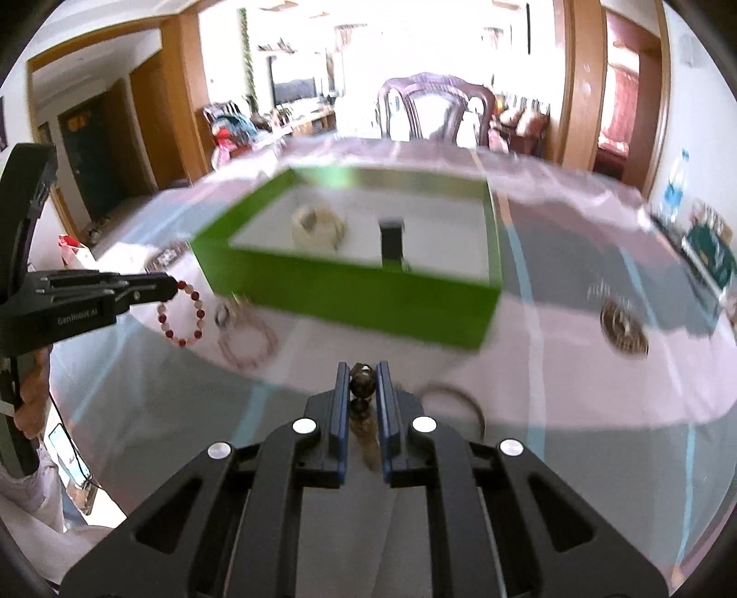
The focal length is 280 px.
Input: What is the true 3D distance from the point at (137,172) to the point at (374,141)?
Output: 4.322 meters
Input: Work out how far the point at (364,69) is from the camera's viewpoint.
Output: 4.205 meters
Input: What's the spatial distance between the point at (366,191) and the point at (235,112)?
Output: 3.586 meters
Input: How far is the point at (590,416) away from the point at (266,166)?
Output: 0.728 meters
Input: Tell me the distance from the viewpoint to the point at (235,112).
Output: 2.707 meters
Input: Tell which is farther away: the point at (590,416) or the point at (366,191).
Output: the point at (366,191)
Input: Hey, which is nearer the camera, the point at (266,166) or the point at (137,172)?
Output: the point at (266,166)
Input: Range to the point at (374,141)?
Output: 0.710 meters
